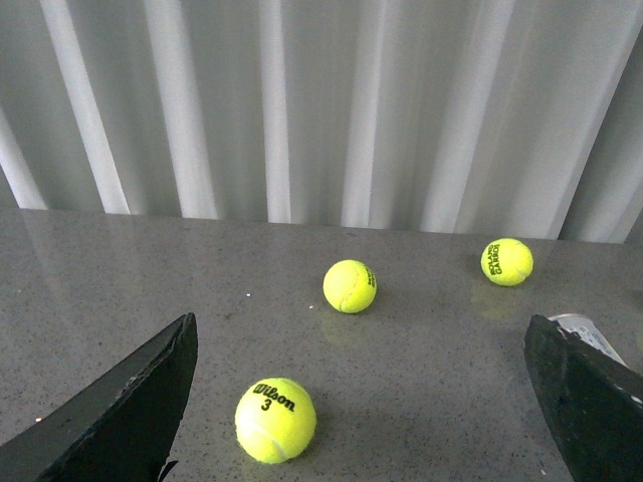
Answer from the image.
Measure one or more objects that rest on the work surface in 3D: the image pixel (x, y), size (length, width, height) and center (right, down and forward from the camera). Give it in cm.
- yellow tennis ball: [275, 419], [5.9, 5.7, 6.2], [-3.9, 16.2, 34.0] cm

